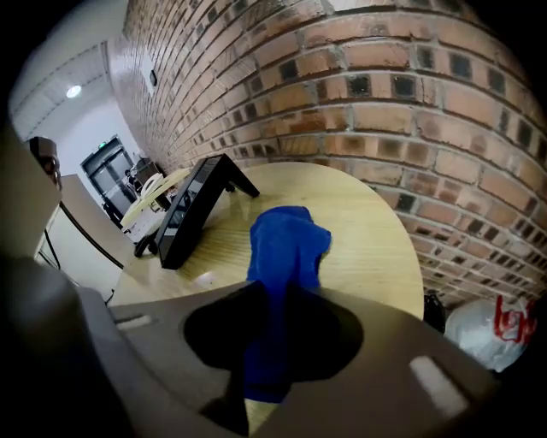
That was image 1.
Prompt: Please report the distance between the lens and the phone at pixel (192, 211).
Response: 16.8 cm.

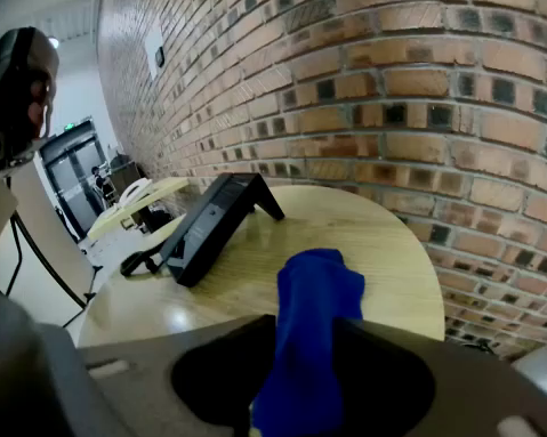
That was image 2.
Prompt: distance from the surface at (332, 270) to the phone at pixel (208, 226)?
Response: 18.1 cm.

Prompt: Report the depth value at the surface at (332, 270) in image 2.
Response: 14.5 cm.

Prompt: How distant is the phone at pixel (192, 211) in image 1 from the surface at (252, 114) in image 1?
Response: 33.6 cm.

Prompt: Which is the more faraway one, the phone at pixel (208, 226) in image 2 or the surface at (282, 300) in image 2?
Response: The phone at pixel (208, 226) in image 2.

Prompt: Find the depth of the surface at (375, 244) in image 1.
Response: 11.9 cm.

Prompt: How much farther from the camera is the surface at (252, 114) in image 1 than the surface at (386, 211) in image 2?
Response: 5.2 cm.

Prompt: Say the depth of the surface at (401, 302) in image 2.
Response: 12.9 cm.

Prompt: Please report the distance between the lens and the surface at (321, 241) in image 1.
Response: 12.7 cm.

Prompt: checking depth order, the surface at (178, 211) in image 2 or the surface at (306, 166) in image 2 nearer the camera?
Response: The surface at (306, 166) in image 2.

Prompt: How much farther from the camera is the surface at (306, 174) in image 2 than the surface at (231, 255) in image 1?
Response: 29.8 cm.

